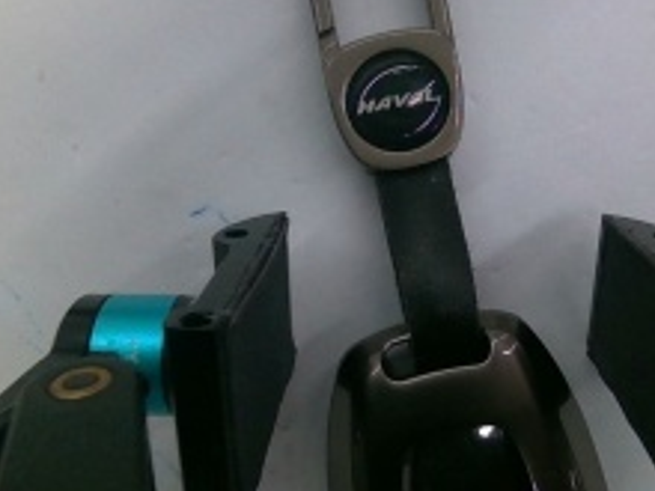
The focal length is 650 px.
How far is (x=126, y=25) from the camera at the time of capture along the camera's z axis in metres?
0.110

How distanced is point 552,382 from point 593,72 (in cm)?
5.1

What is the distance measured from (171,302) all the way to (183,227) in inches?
1.19

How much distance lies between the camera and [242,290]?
76 millimetres

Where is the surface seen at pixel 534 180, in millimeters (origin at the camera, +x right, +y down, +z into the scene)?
(34, -11, 104)

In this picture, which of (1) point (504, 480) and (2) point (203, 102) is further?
(2) point (203, 102)

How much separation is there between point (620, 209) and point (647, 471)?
1.70 inches

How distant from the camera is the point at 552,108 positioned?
10.3 cm

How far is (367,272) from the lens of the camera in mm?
106

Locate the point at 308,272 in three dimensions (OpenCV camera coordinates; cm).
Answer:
(-0.3, 0.4, 10.8)

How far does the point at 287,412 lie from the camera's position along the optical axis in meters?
0.108

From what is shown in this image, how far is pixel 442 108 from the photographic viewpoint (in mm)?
95

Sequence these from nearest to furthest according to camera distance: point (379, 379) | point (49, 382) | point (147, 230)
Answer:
1. point (49, 382)
2. point (379, 379)
3. point (147, 230)

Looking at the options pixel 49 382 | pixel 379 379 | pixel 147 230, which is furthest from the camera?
pixel 147 230

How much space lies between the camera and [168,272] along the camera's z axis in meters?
0.110

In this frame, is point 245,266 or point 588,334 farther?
point 588,334

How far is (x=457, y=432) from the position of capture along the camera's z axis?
87 millimetres

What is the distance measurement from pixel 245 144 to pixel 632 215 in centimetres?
6.5

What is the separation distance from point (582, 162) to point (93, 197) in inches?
3.21

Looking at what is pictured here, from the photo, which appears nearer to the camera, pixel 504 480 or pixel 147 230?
pixel 504 480

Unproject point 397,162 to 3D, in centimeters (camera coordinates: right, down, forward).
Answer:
(1.1, -1.2, 9.5)

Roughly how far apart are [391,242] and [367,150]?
0.014 m

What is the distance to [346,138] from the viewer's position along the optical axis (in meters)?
0.097
